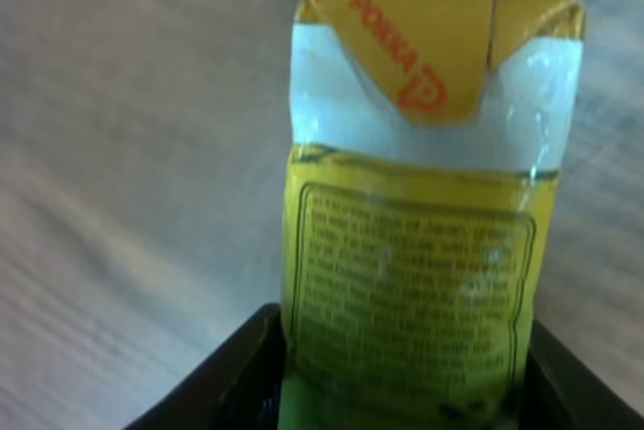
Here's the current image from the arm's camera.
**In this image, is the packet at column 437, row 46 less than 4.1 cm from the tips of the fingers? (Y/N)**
N

